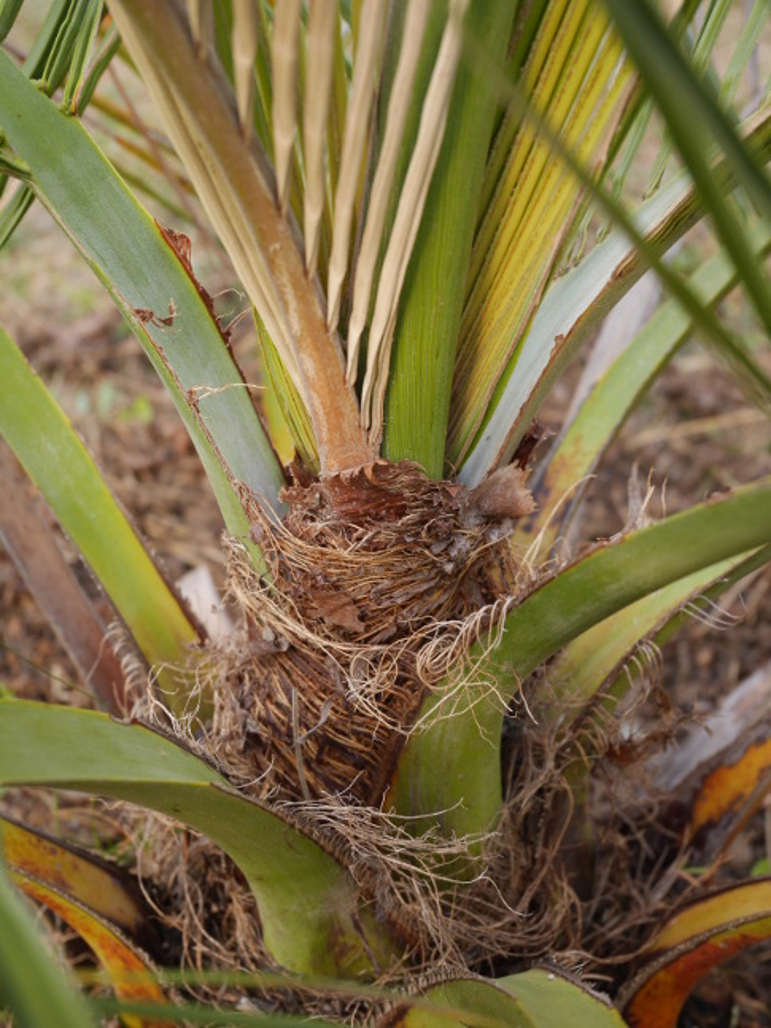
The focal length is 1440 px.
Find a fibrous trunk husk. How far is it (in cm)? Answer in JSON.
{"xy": [355, 621], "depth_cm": 70.2}
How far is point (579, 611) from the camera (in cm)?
64.1
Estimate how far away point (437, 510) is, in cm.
69.2
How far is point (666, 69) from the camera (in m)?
0.439
